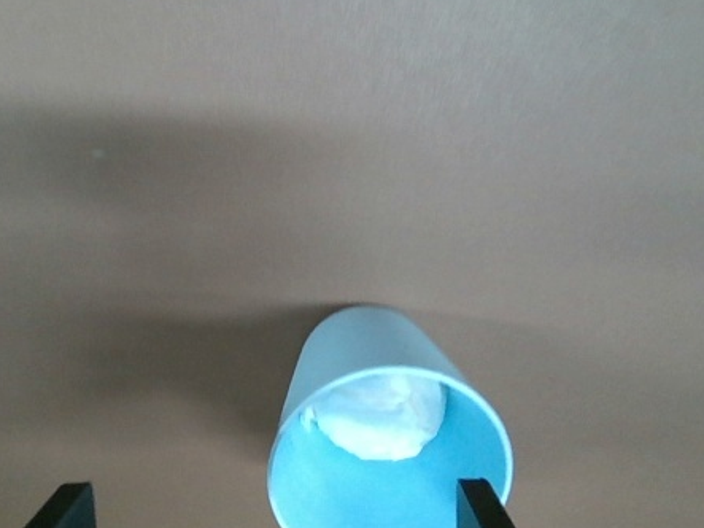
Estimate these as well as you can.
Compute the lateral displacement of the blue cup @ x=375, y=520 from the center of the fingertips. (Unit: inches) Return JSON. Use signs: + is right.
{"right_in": 1.3}

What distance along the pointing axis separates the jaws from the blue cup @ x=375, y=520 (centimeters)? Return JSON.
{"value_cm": 5.2}

